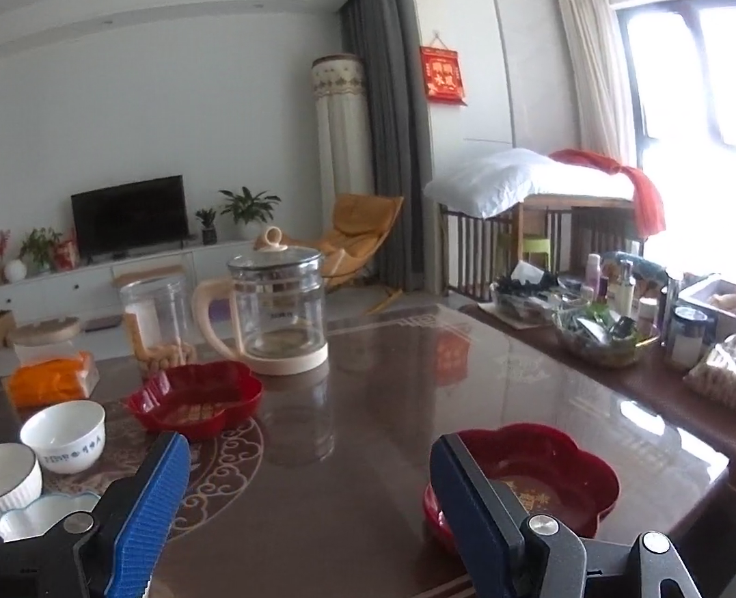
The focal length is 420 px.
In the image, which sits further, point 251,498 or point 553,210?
point 553,210

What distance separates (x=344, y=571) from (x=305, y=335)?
1.319 ft

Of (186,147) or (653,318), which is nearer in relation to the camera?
(653,318)

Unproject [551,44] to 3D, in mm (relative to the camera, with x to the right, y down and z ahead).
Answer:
(1555, -2042, 2730)

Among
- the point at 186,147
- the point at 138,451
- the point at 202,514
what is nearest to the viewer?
the point at 202,514

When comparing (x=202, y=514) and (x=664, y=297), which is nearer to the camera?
(x=202, y=514)

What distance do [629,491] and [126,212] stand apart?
10.212ft

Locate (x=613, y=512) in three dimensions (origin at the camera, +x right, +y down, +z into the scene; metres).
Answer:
(0.240, 0.191, 0.312)

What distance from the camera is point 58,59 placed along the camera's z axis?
2160 millimetres

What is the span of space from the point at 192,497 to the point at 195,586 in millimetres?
115

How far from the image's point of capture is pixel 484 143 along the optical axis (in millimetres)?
2668

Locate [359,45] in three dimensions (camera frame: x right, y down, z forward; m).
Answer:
(0.000, -1.895, 2.755)

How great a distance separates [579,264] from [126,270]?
3.457m

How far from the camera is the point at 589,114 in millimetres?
2732

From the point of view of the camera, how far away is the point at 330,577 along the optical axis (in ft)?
0.896

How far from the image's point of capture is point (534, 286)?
0.973m

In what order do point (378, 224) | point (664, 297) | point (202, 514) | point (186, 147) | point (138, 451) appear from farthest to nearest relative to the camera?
point (186, 147) > point (378, 224) > point (664, 297) > point (138, 451) > point (202, 514)

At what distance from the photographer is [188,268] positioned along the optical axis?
2.736 meters

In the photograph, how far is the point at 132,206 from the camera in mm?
2616

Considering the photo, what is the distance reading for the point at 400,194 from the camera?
2.700 m

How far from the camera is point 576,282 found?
1.082 m

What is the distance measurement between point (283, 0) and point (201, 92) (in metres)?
0.966

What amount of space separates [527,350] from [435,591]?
49.6cm
